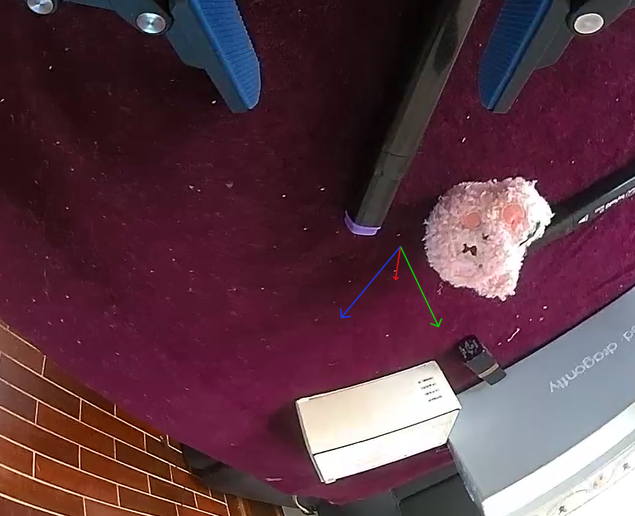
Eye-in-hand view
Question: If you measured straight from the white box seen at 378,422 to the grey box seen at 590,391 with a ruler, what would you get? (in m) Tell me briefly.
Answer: Just about 0.174 metres.

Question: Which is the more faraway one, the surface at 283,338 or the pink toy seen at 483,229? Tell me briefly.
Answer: The surface at 283,338 is more distant.

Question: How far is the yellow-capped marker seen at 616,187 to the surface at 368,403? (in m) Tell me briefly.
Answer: Somewhere around 0.202 metres.

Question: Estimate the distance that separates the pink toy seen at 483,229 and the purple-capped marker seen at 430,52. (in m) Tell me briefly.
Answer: They're about 0.074 metres apart.

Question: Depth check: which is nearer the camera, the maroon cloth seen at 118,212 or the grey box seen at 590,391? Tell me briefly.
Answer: The nearer one is the maroon cloth.

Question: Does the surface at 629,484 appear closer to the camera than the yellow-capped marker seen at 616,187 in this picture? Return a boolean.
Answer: false

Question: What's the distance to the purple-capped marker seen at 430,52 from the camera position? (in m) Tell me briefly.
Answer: 0.112 metres, roughly.

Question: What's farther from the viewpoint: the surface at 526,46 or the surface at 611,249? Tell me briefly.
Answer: the surface at 611,249

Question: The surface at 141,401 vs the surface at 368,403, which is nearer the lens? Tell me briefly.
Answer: That's the surface at 141,401.

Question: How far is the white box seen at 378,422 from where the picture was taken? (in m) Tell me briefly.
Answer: Approximately 0.245 metres.

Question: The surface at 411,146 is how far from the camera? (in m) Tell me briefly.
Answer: Close to 0.134 metres.

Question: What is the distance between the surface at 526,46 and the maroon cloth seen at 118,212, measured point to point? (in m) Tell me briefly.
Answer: ~0.139 metres

